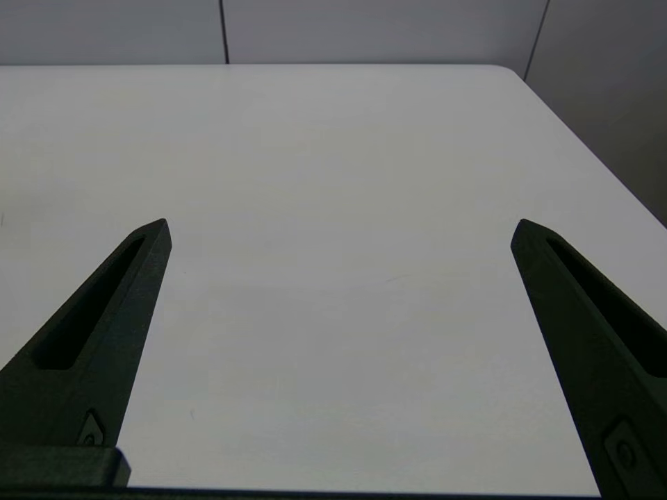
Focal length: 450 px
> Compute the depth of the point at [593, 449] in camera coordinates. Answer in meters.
0.095
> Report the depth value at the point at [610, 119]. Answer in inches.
27.0
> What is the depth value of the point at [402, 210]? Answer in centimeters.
37.8
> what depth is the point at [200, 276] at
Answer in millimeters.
319
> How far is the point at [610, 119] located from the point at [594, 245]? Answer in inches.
17.1
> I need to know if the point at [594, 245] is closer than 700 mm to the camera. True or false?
true
